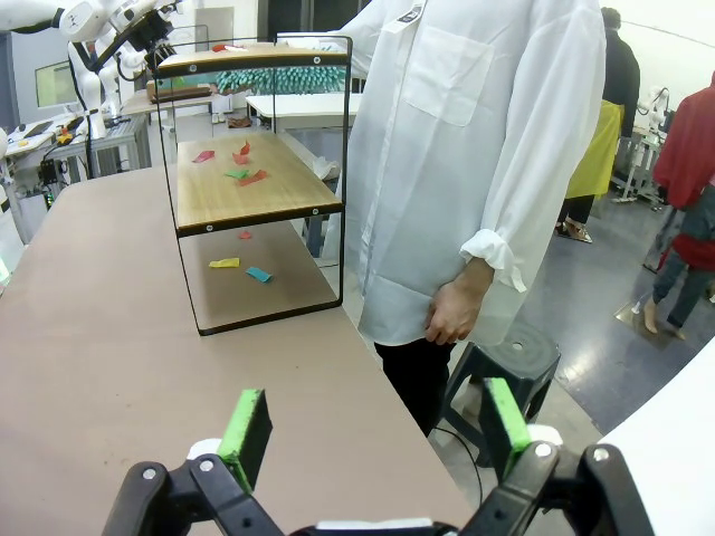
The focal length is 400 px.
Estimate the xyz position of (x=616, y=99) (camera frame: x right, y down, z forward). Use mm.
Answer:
(1832, -1271, 2243)

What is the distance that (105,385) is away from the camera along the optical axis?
0.419 m

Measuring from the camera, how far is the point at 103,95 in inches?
81.44

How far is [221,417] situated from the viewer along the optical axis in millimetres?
407

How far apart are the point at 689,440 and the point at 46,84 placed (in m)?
3.934

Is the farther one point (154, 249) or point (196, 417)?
point (154, 249)

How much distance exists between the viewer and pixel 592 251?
254.3cm

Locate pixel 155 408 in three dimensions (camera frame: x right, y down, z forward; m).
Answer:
(-0.231, 0.148, 0.405)

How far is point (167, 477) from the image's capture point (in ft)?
0.282

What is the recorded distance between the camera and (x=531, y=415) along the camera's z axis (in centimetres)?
125.2

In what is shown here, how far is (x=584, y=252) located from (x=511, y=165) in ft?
8.103

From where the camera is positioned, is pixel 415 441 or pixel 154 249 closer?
pixel 415 441

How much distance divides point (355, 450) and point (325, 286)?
0.293 metres

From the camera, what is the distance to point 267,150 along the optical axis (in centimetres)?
67.2

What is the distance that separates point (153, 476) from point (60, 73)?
11.744 ft

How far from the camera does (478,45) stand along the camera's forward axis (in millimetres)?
466

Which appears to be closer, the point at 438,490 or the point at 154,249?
the point at 438,490
